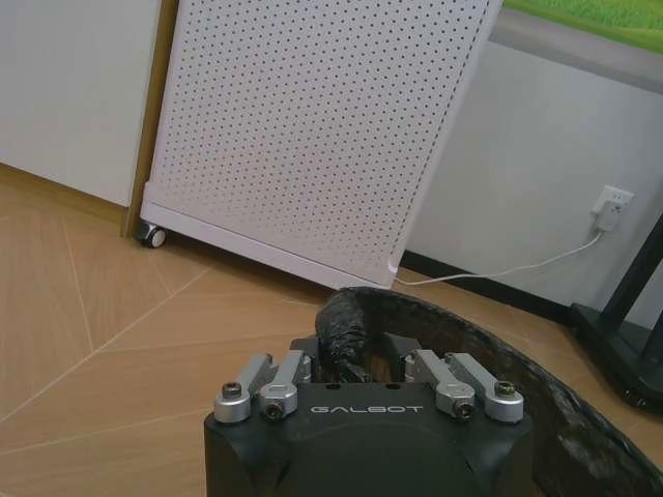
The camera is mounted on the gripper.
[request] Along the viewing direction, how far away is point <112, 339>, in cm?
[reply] Around 59.6cm
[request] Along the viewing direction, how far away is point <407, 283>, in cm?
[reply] Around 119.0cm
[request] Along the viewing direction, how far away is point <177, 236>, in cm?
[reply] Around 99.0cm
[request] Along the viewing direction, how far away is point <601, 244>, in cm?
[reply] Around 121.4cm
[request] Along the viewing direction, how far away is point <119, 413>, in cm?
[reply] Around 48.4cm
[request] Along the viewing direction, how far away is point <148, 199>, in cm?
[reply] Around 87.3cm
